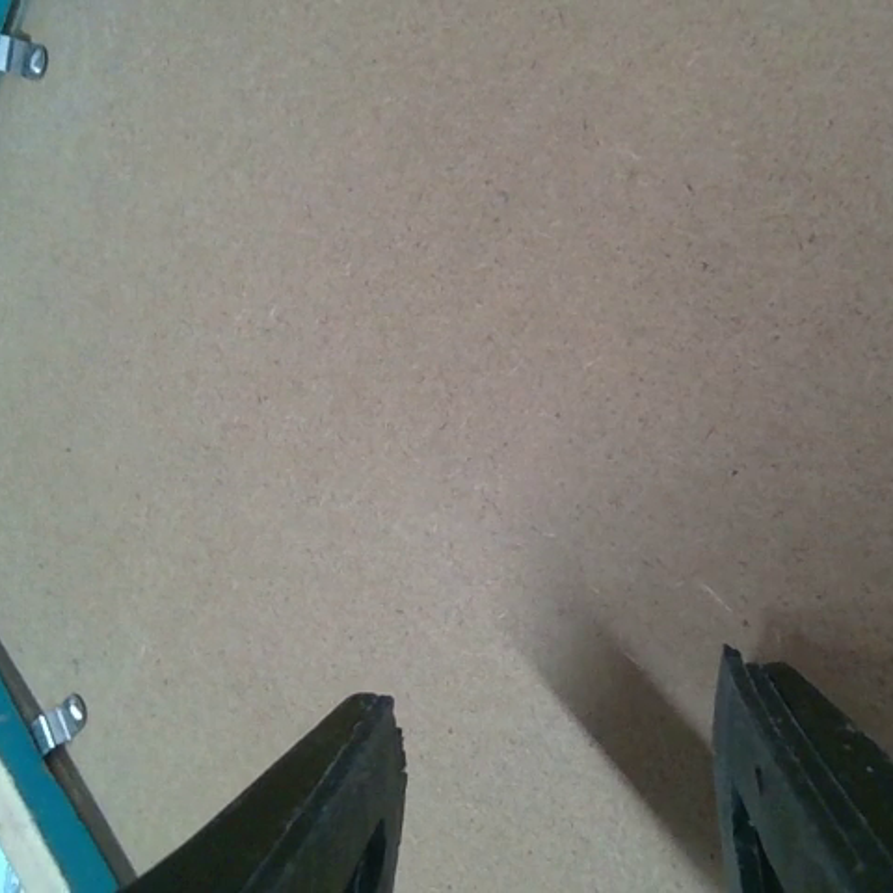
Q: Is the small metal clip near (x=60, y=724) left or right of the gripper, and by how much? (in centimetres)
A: 11.3cm left or so.
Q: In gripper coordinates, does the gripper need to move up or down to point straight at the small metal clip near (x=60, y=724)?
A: The gripper should go down.
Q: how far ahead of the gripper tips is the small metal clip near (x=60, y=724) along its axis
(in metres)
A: 0.061m forward.
